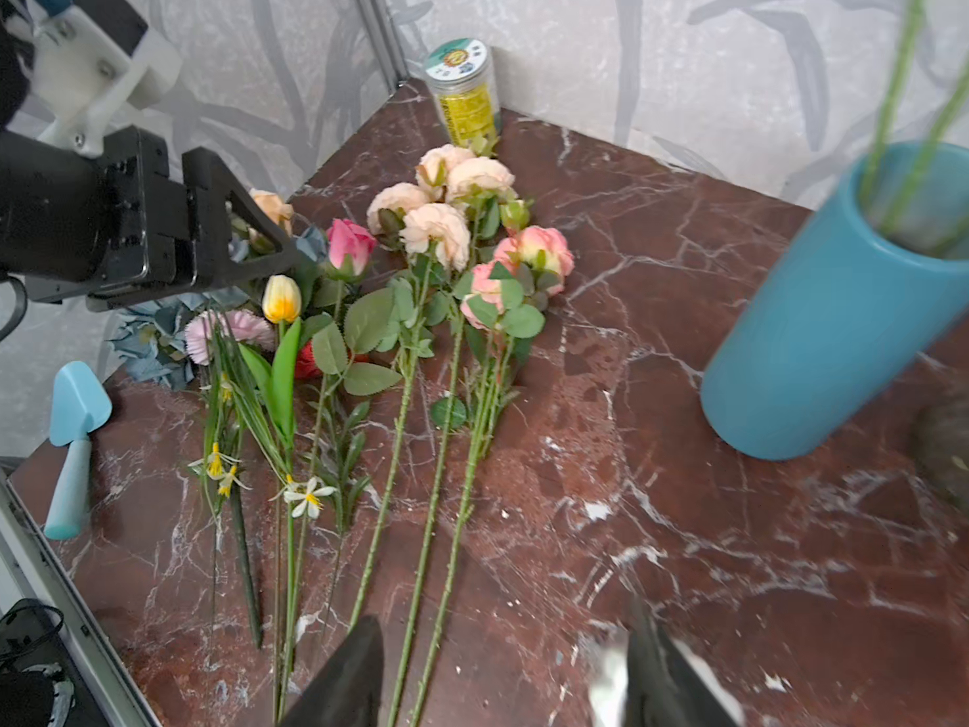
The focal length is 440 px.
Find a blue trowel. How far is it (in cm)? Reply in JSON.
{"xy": [80, 399], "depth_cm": 49.9}
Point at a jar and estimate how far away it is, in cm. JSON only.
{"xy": [457, 65], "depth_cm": 52.2}
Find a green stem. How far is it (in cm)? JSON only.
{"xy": [907, 183], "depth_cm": 19.9}
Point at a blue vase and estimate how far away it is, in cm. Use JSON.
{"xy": [851, 306], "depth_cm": 21.4}
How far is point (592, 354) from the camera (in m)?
0.434
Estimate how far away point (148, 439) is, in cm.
48.0
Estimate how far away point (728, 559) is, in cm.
34.2
